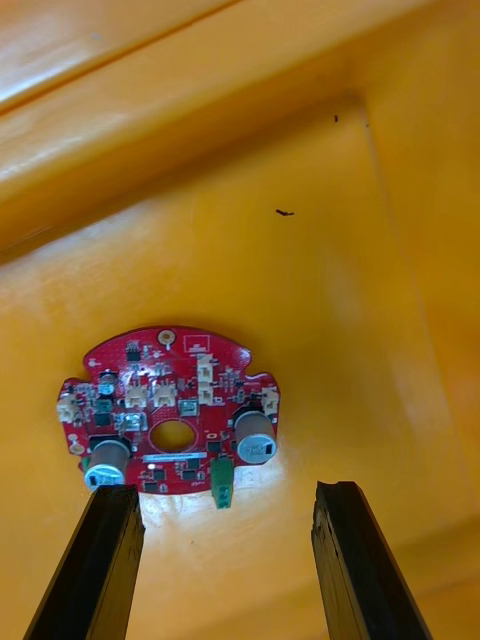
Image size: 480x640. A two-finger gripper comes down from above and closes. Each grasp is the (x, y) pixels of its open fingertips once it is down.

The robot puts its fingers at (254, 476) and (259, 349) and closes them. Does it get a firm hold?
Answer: Yes

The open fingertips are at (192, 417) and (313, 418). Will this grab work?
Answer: Yes

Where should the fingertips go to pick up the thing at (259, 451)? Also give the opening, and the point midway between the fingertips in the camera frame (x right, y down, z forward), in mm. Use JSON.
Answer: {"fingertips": [[214, 419], [289, 427]], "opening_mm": 32, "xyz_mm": [9, 48, 165]}

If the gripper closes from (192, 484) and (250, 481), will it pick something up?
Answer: Yes

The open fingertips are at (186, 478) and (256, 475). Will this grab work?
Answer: Yes

